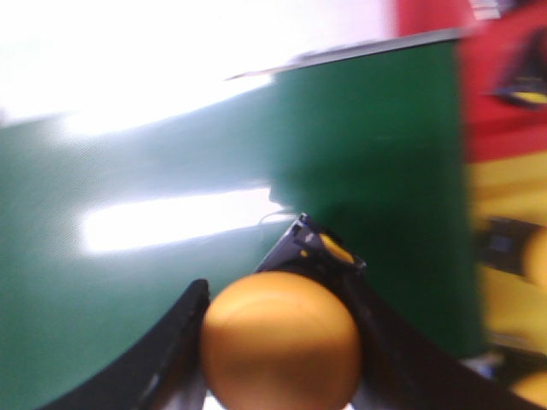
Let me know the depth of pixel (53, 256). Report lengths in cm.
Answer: It's roughly 21.3 cm from the lens.
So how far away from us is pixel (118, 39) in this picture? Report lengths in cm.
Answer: Roughly 28.3 cm from the viewpoint.
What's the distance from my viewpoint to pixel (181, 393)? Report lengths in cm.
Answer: The depth is 7.7 cm.
